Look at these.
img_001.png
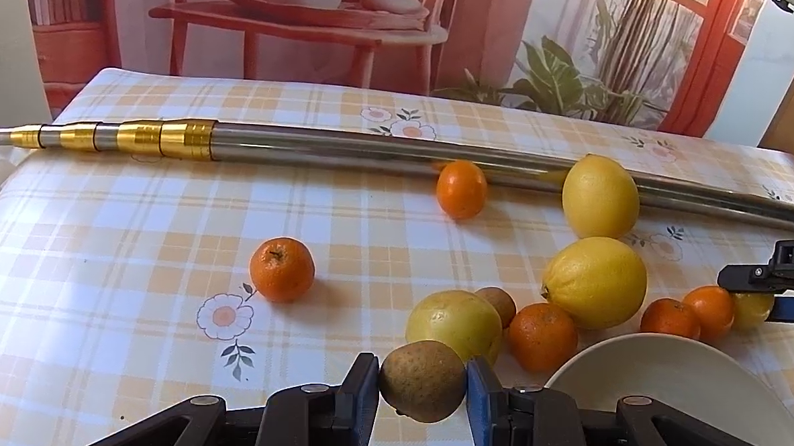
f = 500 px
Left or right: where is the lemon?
Right.
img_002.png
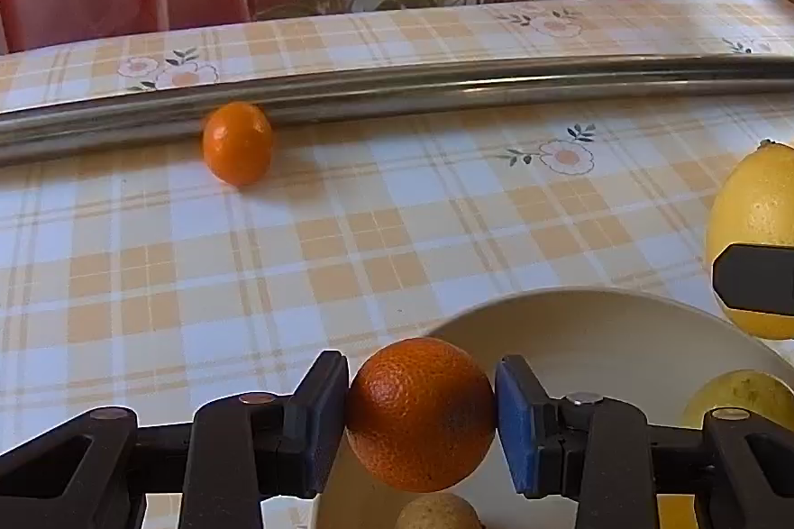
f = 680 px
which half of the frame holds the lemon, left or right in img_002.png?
Right.
